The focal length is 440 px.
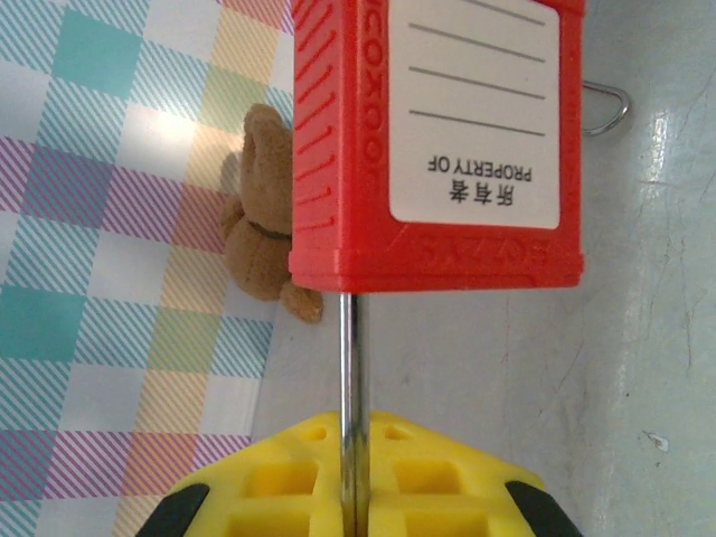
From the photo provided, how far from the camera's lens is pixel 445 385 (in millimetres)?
312

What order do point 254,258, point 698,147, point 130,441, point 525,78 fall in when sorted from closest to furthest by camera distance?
point 525,78
point 698,147
point 254,258
point 130,441

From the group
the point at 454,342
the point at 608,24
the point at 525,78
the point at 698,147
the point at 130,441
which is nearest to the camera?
the point at 525,78

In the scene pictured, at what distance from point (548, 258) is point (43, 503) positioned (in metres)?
0.711

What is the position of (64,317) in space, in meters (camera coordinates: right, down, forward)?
(-0.366, 0.060, 0.554)

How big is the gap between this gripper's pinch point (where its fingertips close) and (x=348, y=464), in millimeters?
27

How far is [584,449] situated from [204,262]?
534mm

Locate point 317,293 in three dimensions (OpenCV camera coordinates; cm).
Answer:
(-4.1, 2.8, 52.3)

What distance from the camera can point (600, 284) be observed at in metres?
0.225

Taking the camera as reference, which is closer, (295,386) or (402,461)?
(402,461)

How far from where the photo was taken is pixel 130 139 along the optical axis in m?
0.579

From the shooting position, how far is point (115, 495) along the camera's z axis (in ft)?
1.929

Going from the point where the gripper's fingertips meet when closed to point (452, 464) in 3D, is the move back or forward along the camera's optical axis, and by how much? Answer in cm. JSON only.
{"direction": "back", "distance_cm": 2.3}

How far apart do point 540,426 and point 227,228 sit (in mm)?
442

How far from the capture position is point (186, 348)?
24.42 inches

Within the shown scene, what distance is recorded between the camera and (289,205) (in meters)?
0.468

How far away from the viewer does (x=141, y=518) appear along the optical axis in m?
0.604

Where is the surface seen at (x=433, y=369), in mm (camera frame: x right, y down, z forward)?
(61, 74, 326)

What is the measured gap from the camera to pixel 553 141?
6.3 cm

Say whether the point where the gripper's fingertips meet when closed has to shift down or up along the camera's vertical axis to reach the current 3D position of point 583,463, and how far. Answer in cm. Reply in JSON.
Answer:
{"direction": "down", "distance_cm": 6.1}

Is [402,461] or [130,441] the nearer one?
[402,461]

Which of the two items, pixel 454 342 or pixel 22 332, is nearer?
pixel 454 342

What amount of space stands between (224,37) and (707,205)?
2.074ft

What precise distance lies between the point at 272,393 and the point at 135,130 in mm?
401

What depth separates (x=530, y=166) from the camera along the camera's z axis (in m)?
0.061

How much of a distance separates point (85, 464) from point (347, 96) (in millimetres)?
686

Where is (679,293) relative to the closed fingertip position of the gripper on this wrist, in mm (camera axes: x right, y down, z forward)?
(144, -25, 99)
